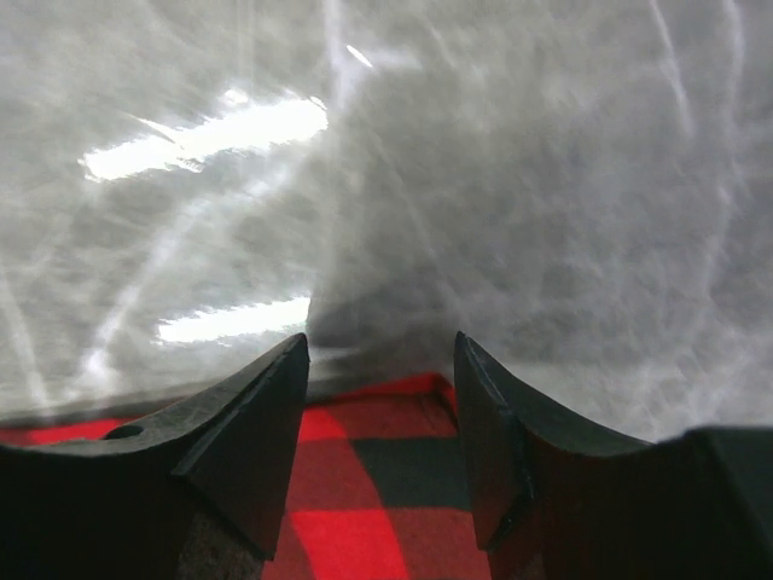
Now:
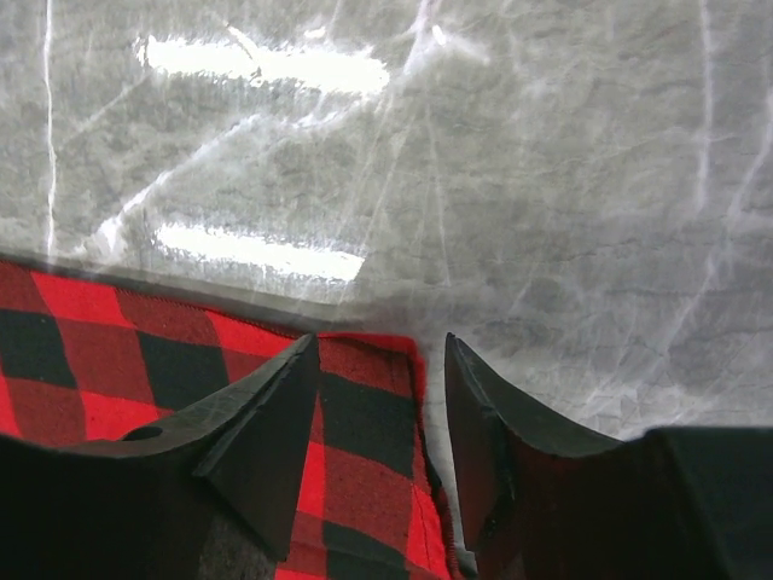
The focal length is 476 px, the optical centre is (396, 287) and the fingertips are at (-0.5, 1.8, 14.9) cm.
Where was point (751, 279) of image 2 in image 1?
[770, 192]
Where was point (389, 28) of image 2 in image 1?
[305, 66]
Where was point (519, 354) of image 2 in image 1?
[556, 350]
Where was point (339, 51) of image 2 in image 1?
[262, 105]
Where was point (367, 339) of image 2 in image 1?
[392, 388]
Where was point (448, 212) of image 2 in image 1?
[431, 230]
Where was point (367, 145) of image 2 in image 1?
[326, 192]
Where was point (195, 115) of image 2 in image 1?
[143, 222]
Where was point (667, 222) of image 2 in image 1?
[663, 166]
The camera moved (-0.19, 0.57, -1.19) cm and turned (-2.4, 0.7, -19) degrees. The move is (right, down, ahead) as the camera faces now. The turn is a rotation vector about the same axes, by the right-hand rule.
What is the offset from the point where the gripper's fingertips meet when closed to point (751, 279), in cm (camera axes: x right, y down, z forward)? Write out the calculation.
Same point in image 1: (770, 192)
Lens distortion: small
Corrected for the turn = (770, 192) rotated by (2.4, -0.7, 19) degrees = (776, 298)
Parallax in x = 776 − 751 = 25 px
Pixels from centre = 776 − 396 = 380 px
Depth = (focal length × move right − pixels from centre × move ahead) / parallax = (476 × (-0.19) − 380 × (-1.19)) / 25 = (-90.44 − (-452.2)) / 25 = 361.76 / 25 = 14.5 cm
Right of the camera ≈ 11.0 cm
Down from the camera ≈ -0.2 cm
From the fingertips = (right, down, depth) − fingertips = (11.0, -0.2, 14.5) − (-0.5, 1.8, 14.9) = (11.5, -2.0, -0.4) cm
Would closing now pinch that exact spot? no
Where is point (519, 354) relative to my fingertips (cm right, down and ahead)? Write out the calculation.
Same point in image 1: (556, 350)
Lens distortion: small
Corrected for the turn = (556, 350) rotated by (2.4, -0.7, 19) degrees = (523, 377)
Parallax in y = 377 − 354 = 23 px
Pixels from centre = 377 − 287 = 90 px
Depth = (focal length × move down − pixels from centre × move ahead) / parallax = (476 × 0.57 − 90 × (-1.19)) / 23 = (271.32 − (-107.1)) / 23 = 378.42 / 23 = 16.5 cm
Right of the camera = (x − centre x) × depth / focal length = (519 − 396) × 16.5 / 476 = 4.3 cm
Down from the camera = (y − centre y) × depth / focal length = (354 − 287) × 16.5 / 476 = 2.3 cm
From the fingertips = (right, down, depth) − fingertips = (4.3, 2.3, 16.5) − (-0.5, 1.8, 14.9) = (4.8, 0.5, 1.6) cm
Would closing now pinch that exact spot? maybe
